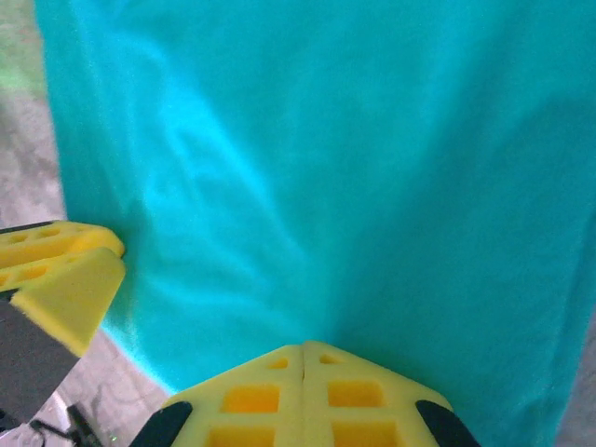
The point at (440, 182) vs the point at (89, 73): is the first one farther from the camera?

nope

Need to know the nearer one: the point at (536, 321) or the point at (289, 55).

the point at (536, 321)

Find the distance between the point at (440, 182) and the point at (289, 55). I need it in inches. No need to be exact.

2 inches

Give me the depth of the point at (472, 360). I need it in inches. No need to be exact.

3 inches

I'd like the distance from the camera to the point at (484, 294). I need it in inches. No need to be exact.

3 inches

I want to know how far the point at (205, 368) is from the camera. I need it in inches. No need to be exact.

5 inches

